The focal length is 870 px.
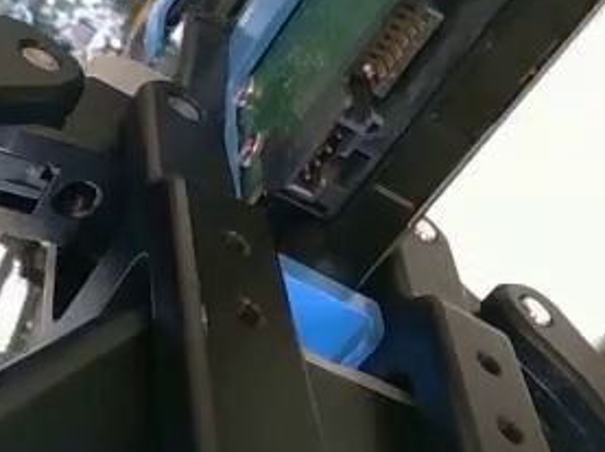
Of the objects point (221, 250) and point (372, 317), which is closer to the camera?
point (221, 250)

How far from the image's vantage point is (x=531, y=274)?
64.8 centimetres

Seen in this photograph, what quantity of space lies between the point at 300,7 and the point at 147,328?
6.2 cm

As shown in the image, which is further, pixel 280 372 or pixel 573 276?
pixel 573 276

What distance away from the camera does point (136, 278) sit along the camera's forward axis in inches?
3.71

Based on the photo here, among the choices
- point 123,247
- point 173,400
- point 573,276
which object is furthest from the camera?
point 573,276

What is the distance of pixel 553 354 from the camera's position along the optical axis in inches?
4.61

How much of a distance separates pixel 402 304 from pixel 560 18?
0.041m

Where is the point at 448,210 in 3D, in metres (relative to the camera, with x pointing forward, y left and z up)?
(0.606, -0.099, 0.012)

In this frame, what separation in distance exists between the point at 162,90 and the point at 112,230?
2.1cm

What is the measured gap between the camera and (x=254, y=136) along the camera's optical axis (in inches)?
4.92

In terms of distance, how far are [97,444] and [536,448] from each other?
1.80 inches

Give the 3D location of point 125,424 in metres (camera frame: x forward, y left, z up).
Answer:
(0.076, 0.015, -0.017)

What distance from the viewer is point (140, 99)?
11.4cm

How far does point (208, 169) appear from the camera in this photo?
103mm

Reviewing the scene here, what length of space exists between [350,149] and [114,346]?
4.7cm

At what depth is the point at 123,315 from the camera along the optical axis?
3.37 inches

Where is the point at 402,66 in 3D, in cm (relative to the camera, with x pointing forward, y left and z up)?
(11.1, -1.3, 2.1)

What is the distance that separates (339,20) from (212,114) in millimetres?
22

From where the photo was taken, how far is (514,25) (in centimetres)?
10.7

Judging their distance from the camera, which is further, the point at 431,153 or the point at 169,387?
the point at 431,153

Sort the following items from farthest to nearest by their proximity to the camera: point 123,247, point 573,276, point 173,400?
point 573,276 → point 123,247 → point 173,400

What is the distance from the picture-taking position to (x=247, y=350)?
0.266 feet
